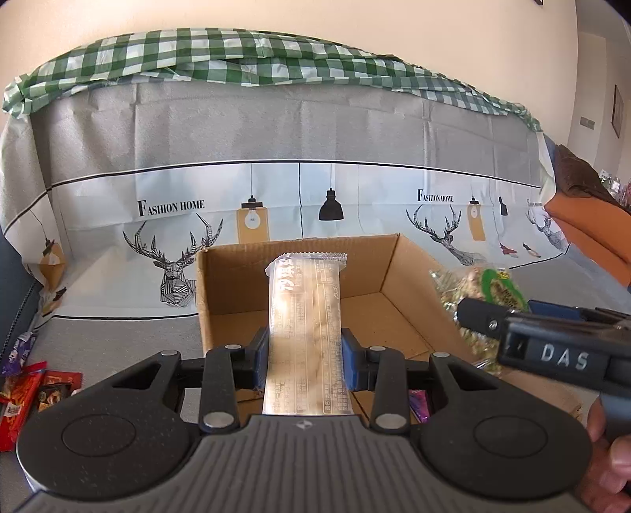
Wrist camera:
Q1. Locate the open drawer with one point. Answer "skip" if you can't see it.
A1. skip

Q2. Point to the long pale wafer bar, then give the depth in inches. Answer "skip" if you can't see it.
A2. (304,316), 5.5 inches

